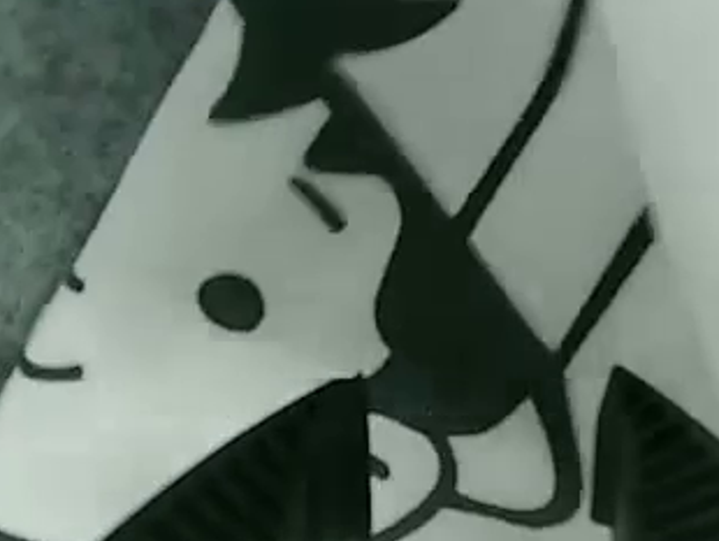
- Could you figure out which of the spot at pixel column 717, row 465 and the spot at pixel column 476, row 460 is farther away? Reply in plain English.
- The spot at pixel column 476, row 460 sits farther back.
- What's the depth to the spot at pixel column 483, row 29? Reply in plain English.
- Approximately 139 mm.
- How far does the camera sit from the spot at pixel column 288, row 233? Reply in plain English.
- The camera is 150 mm from the spot at pixel column 288, row 233.
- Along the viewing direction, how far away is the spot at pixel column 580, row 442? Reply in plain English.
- Looks like 147 mm.
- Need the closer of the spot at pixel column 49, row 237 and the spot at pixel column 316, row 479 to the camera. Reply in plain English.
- Pretty sure it's the spot at pixel column 316, row 479.
